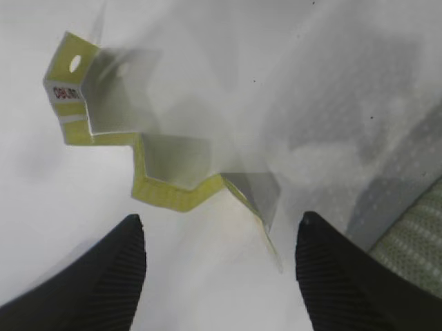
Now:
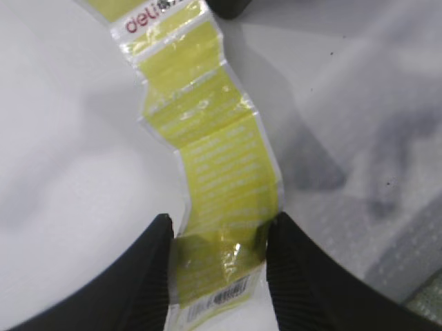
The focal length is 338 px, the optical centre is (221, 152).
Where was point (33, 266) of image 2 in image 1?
[68, 209]
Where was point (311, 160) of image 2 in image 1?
[302, 101]
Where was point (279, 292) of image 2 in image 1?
on the gripper
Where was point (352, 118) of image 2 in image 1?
[336, 60]
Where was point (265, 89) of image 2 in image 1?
[257, 40]
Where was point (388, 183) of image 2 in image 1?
[372, 117]
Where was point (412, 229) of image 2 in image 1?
[395, 157]
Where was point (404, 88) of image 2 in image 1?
[380, 30]
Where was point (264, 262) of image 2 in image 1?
moved
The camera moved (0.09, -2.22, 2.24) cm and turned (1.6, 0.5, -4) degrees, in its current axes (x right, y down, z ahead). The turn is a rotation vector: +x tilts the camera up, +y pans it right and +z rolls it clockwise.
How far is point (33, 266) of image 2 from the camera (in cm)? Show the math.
In image 1: (68, 209)
Lens distortion: small
With the camera's turn undone = (68, 209) rotated by (-1.6, -0.5, 4) degrees = (60, 208)
Shift in y = 208 - 266 = -58 px
Pixels from centre = 208 - 152 = 56 px
Depth = (focal length · move down - pixels from centre · move ahead) / shift = (338 · (-2.22) - 56 · 2.24) / (-58) = (-750.36 - 125.44) / (-58) = -875.8 / (-58) = 15.1 cm
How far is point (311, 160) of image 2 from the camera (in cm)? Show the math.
In image 1: (302, 101)
Lens distortion: small
With the camera's turn undone = (302, 101) rotated by (-1.6, -0.5, 4) degrees = (302, 116)
Shift in y = 116 - 160 = -44 px
Pixels from centre = 116 - 152 = -36 px
Depth = (focal length · move down - pixels from centre · move ahead) / shift = (338 · (-2.22) - (-36) · 2.24) / (-44) = (-750.36 - (-80.64)) / (-44) = -669.72 / (-44) = 15.2 cm
